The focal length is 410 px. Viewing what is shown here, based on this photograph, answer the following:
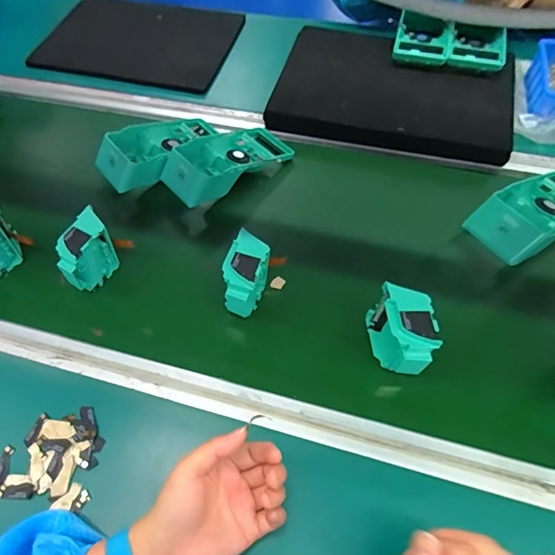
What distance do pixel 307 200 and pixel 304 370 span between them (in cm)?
25.0

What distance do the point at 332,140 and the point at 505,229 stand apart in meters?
0.271

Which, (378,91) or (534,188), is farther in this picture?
(378,91)

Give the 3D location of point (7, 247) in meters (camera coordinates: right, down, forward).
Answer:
(-0.337, -0.039, 0.472)

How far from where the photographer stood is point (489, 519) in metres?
0.383

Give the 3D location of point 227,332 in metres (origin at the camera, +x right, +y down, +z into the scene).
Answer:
(-0.060, 0.065, 0.471)

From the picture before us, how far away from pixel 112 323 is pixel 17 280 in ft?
0.502

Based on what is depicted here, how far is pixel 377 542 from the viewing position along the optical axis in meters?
0.359

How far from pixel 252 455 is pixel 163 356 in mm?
164

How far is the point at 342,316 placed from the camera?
49.8 centimetres

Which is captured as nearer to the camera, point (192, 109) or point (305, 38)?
point (192, 109)

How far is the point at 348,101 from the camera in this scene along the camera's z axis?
2.192 feet

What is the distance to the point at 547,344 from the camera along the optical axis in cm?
51.2

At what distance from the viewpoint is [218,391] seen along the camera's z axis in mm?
424

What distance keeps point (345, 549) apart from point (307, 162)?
1.640 feet

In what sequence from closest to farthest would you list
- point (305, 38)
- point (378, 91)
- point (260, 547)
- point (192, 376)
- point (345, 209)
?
point (260, 547), point (192, 376), point (345, 209), point (378, 91), point (305, 38)

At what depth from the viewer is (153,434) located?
39.4cm

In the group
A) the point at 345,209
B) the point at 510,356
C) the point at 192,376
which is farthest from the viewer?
the point at 345,209

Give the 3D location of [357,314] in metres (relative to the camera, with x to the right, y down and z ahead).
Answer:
(0.090, 0.046, 0.499)

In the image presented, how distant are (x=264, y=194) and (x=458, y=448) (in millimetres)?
390

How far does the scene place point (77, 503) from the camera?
0.347 meters

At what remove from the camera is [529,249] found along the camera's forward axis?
527 millimetres

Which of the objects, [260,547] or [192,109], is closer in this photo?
[260,547]
